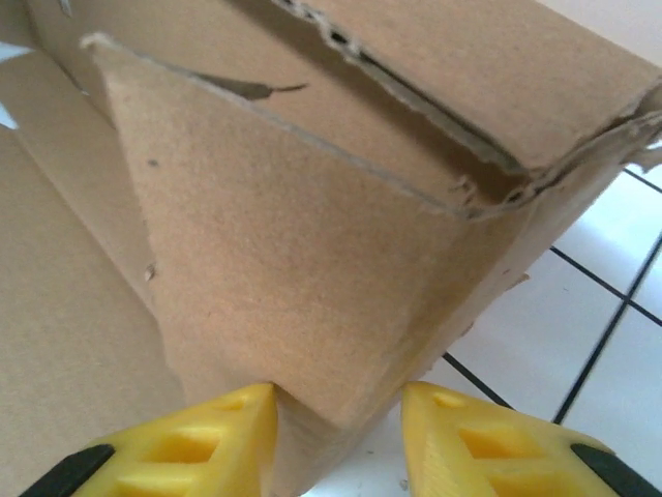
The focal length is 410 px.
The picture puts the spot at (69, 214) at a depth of 9 in.
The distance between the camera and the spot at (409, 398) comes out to 3 in.
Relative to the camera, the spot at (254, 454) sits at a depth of 3 in.
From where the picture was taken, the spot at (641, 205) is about 10 in away.
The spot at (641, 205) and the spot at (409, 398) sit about 11 in from each other.
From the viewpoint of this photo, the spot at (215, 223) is 3 in away.
